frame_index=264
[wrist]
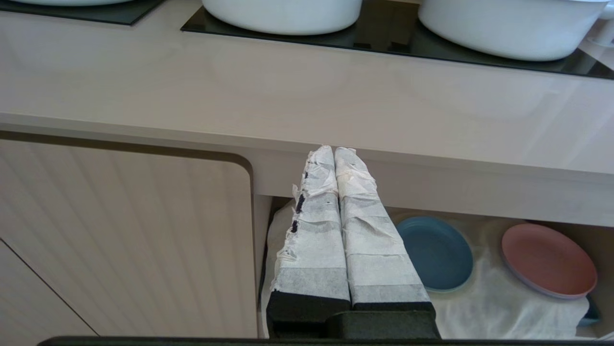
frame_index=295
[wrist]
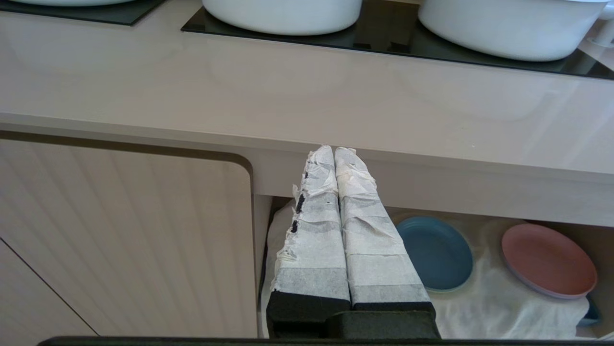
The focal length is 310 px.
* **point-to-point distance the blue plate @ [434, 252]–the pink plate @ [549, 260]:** 28.6 cm
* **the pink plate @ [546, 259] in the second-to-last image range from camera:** 76.7 cm
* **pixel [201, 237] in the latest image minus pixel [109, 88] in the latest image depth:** 7.4 cm
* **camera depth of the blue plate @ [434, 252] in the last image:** 77.2 cm
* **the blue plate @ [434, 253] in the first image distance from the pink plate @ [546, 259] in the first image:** 27.8 cm
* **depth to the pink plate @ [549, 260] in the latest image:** 76.8 cm
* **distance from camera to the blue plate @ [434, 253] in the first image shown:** 77.1 cm
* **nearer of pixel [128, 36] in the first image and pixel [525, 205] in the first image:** pixel [525, 205] in the first image
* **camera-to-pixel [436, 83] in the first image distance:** 48.0 cm
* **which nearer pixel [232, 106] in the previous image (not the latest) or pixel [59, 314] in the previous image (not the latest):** pixel [232, 106] in the previous image (not the latest)
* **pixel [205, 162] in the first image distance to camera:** 35.9 cm
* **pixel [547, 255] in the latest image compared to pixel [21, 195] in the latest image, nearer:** pixel [21, 195] in the latest image
